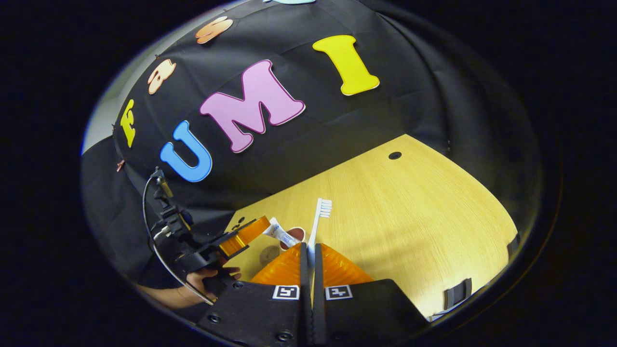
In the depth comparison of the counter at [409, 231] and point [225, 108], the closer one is the counter at [409, 231].
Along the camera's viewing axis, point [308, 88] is 0.479 m out.
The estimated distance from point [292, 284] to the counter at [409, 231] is 0.309 m.
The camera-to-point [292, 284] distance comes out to 0.075 m.
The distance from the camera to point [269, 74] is 0.431 m.
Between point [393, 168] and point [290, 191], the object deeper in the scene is point [290, 191].
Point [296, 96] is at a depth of 0.496 m.
